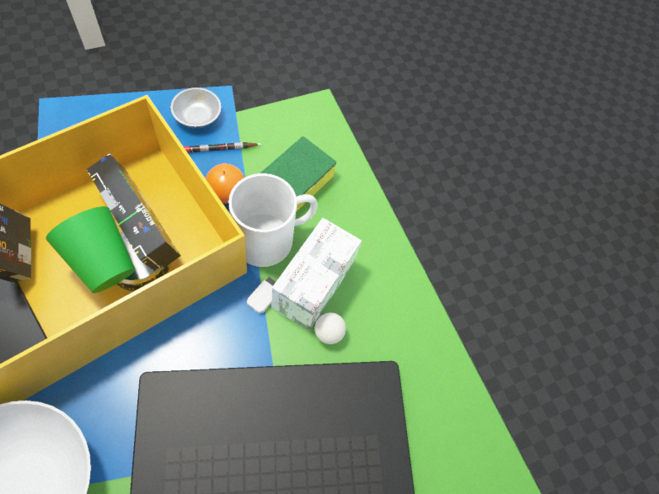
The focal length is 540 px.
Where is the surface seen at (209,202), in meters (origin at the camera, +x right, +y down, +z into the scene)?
(-0.165, -0.061, 0.742)

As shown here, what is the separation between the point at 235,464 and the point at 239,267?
0.256 meters

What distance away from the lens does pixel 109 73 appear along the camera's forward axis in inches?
80.62

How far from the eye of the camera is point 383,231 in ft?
2.771

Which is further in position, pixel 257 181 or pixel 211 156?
pixel 211 156

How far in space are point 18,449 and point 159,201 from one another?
1.224ft

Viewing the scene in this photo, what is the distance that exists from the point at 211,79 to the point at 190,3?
41.8cm

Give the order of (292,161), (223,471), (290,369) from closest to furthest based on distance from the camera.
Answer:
(223,471), (290,369), (292,161)

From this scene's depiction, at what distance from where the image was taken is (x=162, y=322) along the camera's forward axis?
0.742m

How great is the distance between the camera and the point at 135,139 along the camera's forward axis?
31.88 inches

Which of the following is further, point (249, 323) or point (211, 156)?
point (211, 156)

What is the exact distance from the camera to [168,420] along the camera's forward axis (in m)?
0.678

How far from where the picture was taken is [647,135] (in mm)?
2218

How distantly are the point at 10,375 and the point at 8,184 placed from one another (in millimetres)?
272

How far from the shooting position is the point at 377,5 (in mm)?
2372

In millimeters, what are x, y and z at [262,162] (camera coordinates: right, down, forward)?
(-108, -138, 875)

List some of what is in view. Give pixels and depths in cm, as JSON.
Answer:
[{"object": "ball", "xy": [330, 328], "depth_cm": 72.3}, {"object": "mug", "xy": [266, 212], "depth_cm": 82.2}, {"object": "pen", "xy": [219, 146], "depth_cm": 86.6}, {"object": "box", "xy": [314, 273], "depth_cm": 71.5}]

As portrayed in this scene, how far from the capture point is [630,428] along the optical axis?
167.7 centimetres
